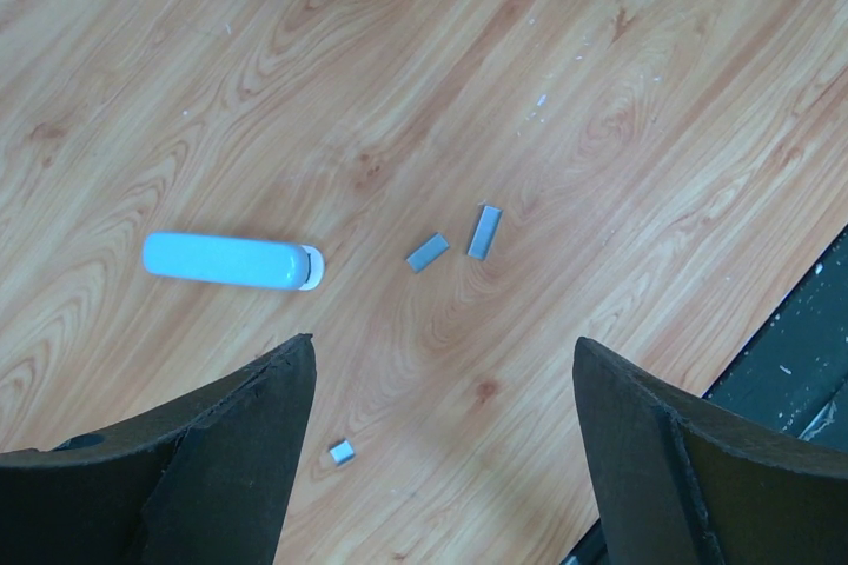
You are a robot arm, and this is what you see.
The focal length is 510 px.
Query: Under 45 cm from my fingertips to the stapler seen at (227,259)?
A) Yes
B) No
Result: A) Yes
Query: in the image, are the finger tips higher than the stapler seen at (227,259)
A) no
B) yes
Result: A) no
